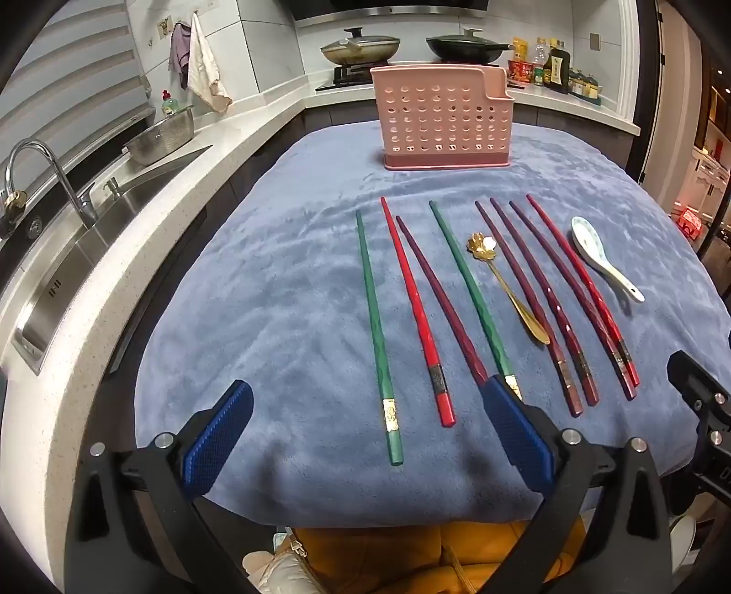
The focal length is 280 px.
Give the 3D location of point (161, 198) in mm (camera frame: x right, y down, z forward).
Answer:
(-332, -161, 349)

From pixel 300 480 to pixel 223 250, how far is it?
0.25 m

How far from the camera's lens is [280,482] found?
136mm

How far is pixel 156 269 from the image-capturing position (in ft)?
0.92

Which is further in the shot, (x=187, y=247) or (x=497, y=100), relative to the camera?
(x=187, y=247)

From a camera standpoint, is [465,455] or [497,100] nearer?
[465,455]

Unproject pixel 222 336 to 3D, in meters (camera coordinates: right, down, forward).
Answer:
(-0.120, 0.033, 0.213)

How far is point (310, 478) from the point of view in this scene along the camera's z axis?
0.14 meters

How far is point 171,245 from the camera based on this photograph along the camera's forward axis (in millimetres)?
308

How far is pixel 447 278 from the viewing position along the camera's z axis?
0.22m

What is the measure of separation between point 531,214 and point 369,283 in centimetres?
19.8

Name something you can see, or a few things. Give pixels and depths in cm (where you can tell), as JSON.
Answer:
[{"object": "pink perforated holder", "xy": [441, 119], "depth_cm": 29.6}, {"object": "blue fleece cloth", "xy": [273, 320], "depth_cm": 21.6}, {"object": "gold spoon", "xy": [507, 285], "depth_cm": 20.5}, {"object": "sink", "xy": [114, 201]}]

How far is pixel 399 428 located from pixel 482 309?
0.336 ft

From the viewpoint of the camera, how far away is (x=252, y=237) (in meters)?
0.29

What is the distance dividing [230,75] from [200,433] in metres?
1.05

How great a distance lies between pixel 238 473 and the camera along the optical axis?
140 millimetres

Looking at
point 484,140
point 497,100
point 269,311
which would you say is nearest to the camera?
point 269,311

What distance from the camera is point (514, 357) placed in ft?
0.55
